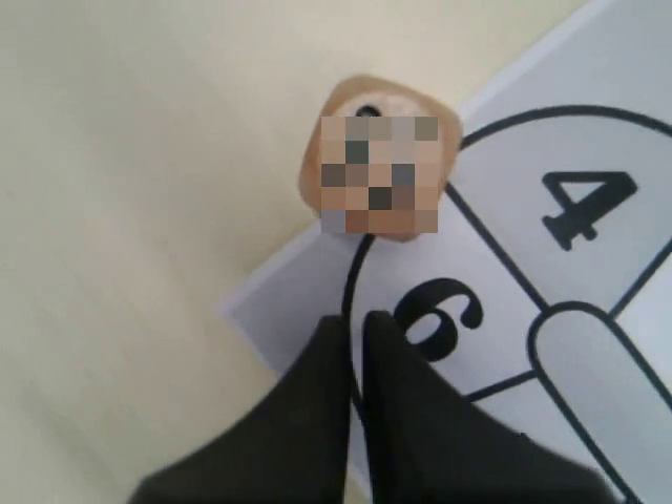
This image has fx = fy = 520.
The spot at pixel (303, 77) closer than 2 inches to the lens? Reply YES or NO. NO.
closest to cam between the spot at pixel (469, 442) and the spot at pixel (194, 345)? spot at pixel (469, 442)
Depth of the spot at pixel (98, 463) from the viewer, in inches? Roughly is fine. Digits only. 6
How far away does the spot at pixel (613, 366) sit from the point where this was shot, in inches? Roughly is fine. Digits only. 5
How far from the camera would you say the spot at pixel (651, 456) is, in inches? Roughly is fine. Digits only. 5
